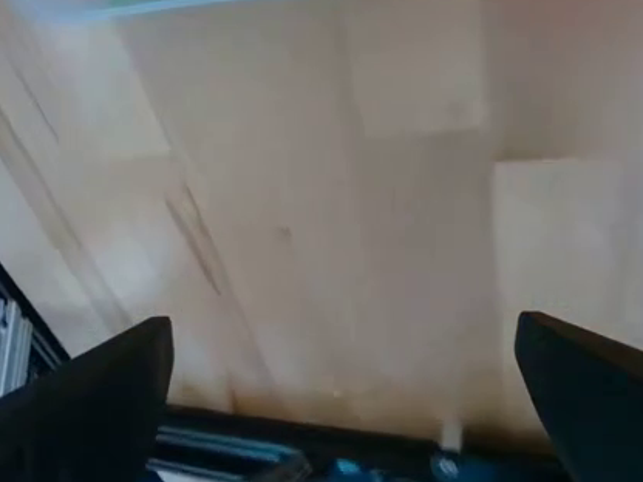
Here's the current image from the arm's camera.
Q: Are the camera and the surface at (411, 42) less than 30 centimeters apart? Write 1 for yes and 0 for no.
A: 1
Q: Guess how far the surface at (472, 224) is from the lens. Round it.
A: 22 centimeters.
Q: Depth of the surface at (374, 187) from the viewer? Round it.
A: 22 centimeters.
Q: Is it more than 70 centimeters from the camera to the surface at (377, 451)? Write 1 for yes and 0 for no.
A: 0
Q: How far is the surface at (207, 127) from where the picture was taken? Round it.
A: 23 centimeters.
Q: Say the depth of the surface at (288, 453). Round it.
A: 34 centimeters.
